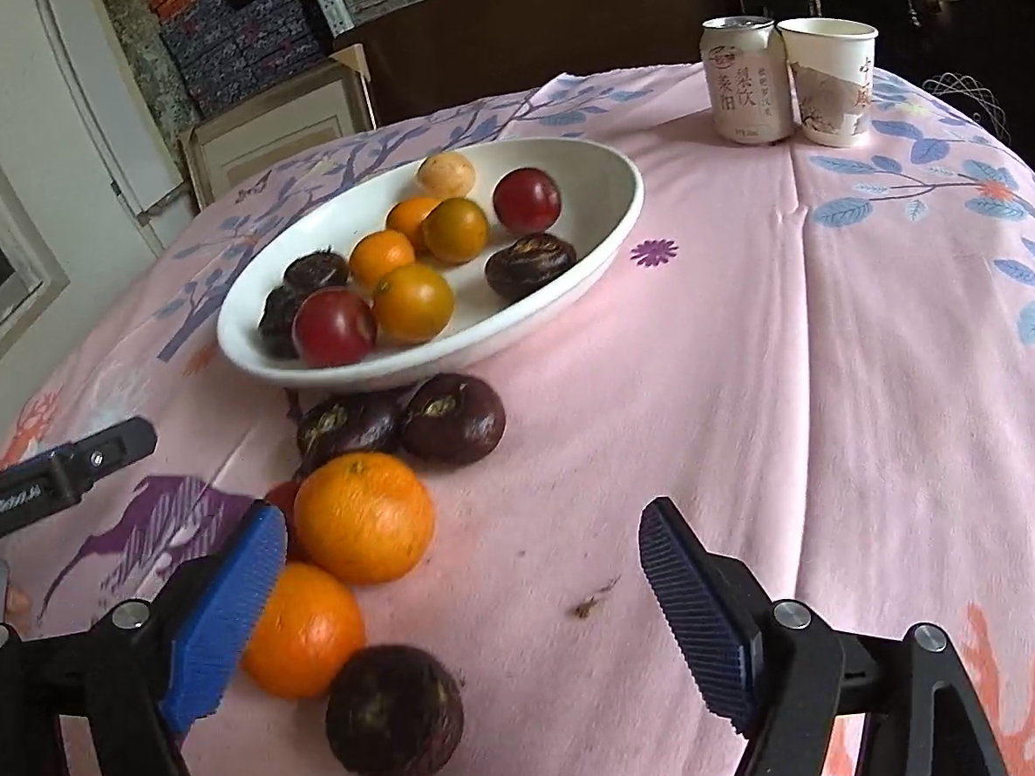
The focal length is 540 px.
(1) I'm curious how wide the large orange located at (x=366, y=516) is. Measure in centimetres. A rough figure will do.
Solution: It's about 5 cm across.
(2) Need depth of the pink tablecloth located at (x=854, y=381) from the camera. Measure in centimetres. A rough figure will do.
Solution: The camera is 16 cm from the pink tablecloth located at (x=854, y=381).
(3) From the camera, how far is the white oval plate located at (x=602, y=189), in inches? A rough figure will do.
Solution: Depth: 12 in.
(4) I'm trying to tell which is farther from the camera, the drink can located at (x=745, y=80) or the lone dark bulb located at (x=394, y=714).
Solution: The more distant is the drink can.
